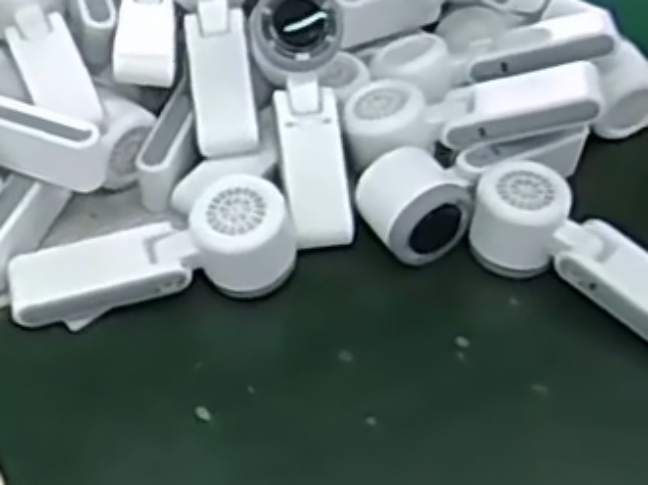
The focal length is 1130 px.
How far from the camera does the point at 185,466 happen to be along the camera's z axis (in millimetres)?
599

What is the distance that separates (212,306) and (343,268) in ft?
0.282

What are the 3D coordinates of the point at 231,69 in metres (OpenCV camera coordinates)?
(-0.061, -0.115, 0.738)

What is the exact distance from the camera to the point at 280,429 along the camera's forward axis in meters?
0.619

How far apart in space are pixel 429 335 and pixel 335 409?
0.081 m

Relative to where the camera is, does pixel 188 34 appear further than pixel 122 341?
Yes

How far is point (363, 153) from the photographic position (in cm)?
71.1

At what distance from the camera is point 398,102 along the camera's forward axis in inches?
28.41

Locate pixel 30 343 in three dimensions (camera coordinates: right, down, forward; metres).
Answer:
(-0.168, 0.057, 0.647)

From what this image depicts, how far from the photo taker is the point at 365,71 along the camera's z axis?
2.502 ft

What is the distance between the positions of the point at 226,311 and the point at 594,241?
22.6 centimetres

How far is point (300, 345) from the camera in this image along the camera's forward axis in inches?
26.10

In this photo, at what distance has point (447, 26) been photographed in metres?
0.815

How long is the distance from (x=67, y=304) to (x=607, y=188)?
1.285 ft

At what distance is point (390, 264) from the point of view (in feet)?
2.323

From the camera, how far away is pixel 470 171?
0.714 meters

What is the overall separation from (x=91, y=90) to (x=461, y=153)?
23.8 cm

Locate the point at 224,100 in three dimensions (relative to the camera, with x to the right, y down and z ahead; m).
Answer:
(-0.066, -0.093, 0.734)

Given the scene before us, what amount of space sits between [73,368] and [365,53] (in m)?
0.308
